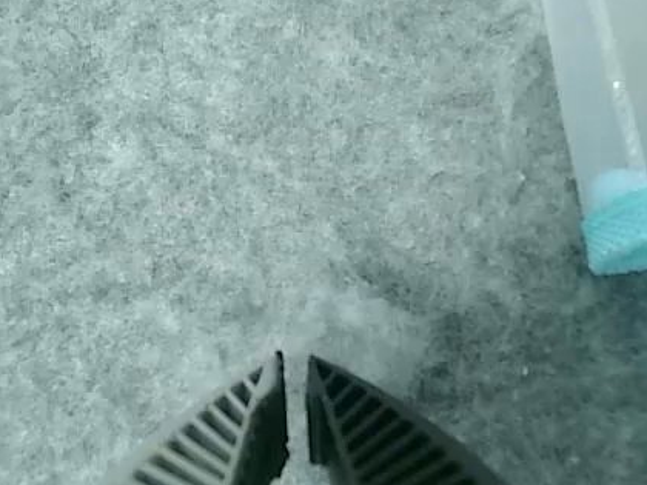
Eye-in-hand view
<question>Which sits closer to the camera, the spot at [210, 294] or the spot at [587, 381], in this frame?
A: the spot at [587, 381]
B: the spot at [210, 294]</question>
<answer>A</answer>
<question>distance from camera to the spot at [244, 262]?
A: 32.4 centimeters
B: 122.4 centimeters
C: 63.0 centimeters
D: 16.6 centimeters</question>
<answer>D</answer>
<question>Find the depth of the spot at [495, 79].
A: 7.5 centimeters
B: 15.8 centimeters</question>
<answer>B</answer>
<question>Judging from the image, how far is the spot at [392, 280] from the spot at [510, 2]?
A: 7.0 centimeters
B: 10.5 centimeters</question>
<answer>A</answer>
